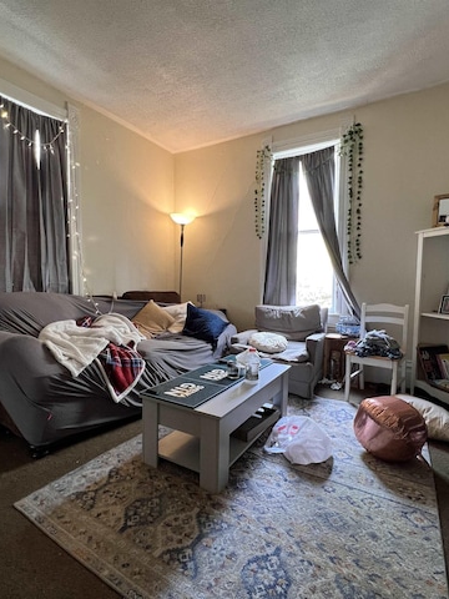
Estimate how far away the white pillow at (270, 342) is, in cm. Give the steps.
Opposite edges: (248, 337), (287, 347)
True size ≈ 38.9 cm
Apparent size = √((287 − 248)² + (347 − 337)²) = 40 px
Focal length ≈ 310 px
Depth = focal length × true size ÷ apparent size = 310 × 38.9 ÷ 40 = 301.5 cm
